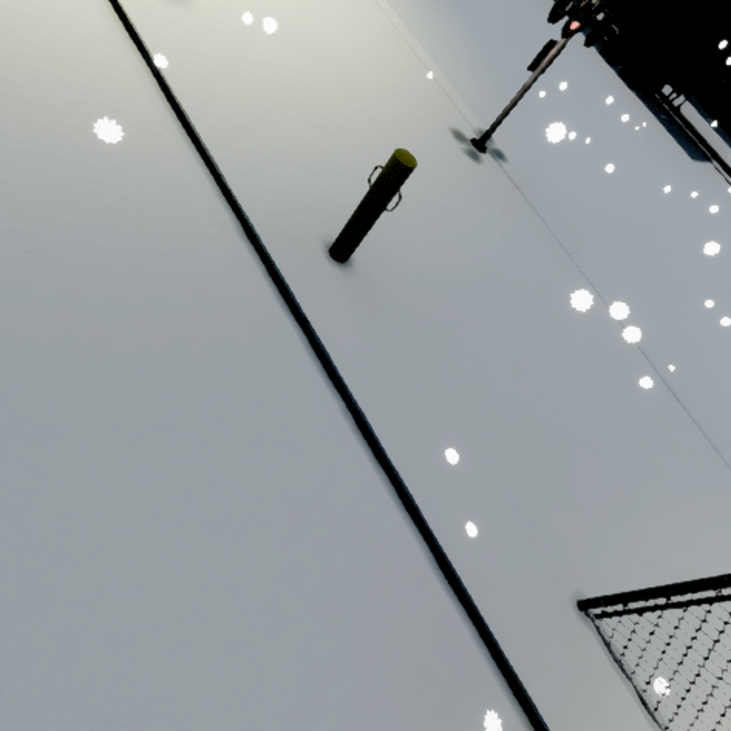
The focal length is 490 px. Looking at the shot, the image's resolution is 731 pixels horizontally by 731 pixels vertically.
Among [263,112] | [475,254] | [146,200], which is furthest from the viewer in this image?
[475,254]

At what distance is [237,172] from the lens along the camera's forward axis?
15.2 feet

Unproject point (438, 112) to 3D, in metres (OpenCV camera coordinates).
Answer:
(1.09, -3.87, 7.78)

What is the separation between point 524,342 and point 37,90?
5.24m

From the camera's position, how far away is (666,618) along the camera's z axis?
4572 mm

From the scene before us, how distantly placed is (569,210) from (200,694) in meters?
9.28

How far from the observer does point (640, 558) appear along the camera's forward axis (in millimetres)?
4814

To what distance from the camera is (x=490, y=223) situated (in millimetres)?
6793

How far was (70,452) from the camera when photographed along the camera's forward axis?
284 centimetres

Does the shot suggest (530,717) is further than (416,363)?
No

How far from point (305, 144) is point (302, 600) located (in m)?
4.58

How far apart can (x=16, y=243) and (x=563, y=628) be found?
494 centimetres

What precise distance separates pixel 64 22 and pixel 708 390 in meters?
9.95

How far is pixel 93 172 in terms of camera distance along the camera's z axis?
399cm

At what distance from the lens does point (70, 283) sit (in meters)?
3.39

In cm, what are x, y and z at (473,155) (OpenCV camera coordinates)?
(161, -315, 764)

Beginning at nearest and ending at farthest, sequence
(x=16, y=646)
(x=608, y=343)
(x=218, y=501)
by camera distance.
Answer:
(x=16, y=646), (x=218, y=501), (x=608, y=343)

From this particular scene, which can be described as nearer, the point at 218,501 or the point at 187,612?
the point at 187,612

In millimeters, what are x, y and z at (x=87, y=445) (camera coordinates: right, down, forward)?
(-1689, 490, 2909)

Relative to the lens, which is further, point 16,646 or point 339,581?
point 339,581

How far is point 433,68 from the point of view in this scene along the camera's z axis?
849 centimetres

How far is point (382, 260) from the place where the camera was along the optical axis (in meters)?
5.12

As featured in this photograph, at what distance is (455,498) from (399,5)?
10280 mm
